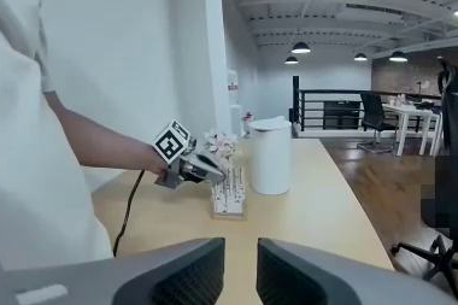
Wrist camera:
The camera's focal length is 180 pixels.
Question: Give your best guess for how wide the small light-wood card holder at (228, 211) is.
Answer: Roughly 8.7 centimetres

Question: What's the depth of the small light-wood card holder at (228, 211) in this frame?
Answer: Roughly 48.8 centimetres

